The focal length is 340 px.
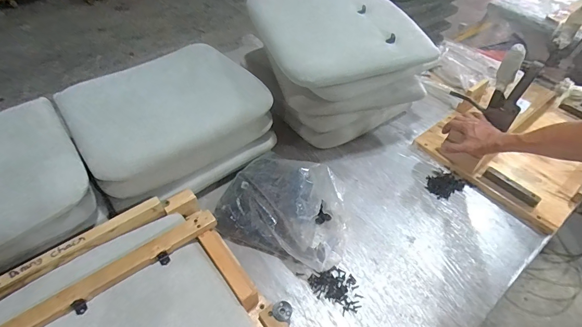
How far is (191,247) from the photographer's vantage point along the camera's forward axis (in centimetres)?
65.9

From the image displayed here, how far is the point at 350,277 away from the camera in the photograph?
0.703m

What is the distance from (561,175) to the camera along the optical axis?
2.885 ft

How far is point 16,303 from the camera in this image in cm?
60.8

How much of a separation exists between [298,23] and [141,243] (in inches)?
24.39

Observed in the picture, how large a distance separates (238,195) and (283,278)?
21.0 centimetres

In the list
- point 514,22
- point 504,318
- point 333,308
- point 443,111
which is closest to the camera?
point 333,308

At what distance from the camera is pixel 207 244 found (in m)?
0.668

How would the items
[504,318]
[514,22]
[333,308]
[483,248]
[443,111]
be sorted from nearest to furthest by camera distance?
[333,308], [483,248], [443,111], [504,318], [514,22]

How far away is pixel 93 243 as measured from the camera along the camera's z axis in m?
0.669

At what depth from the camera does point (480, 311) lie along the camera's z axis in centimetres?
66.9

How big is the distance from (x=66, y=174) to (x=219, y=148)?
1.000ft

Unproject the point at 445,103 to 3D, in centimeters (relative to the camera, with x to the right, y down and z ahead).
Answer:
(51.1, -19.9, 111.3)

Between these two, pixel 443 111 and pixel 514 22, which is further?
pixel 514 22

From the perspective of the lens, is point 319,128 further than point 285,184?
Yes

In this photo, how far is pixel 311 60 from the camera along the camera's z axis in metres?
0.757

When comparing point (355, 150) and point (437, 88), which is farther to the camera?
point (437, 88)

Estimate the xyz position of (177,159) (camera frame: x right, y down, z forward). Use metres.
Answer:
(-0.243, -0.008, 0.721)

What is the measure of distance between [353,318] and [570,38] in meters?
0.939

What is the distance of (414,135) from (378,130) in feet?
0.352

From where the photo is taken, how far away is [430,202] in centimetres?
83.4

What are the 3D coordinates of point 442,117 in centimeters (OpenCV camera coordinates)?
(47.7, -14.5, 106.1)

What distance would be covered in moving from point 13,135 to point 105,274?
0.375 metres
